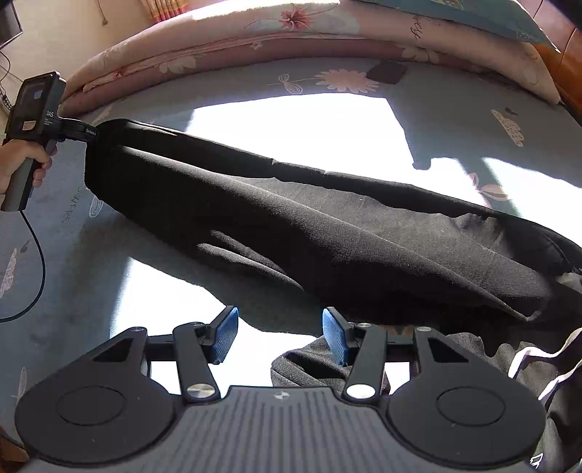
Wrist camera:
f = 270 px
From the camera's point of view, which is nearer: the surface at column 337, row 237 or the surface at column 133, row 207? The surface at column 337, row 237.
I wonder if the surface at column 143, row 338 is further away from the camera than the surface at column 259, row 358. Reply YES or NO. NO.
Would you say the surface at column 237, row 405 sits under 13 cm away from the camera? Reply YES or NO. YES.
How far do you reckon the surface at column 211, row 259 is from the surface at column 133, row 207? 15.4 cm.
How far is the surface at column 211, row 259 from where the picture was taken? 31.1 cm.
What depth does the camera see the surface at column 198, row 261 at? 32.3 cm.
